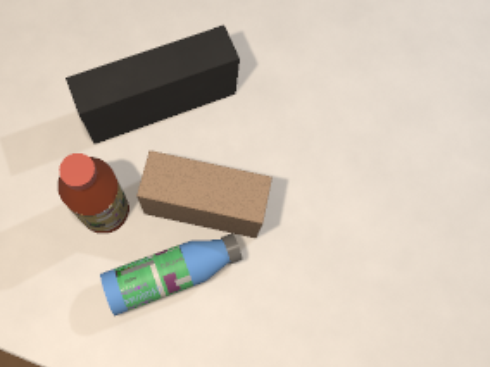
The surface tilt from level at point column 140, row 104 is 90°.
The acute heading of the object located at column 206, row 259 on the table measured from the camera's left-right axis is 21°.
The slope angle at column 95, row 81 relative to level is 0°.
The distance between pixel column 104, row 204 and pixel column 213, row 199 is 10.4 centimetres.
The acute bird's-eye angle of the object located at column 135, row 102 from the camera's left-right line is 23°.
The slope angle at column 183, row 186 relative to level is 0°.
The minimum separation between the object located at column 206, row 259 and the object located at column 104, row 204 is 4.3 centimetres.
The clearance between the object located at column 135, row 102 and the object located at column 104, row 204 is 5.0 centimetres.
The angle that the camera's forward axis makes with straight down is 16°.
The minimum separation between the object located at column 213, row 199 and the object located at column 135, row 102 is 5.7 centimetres.
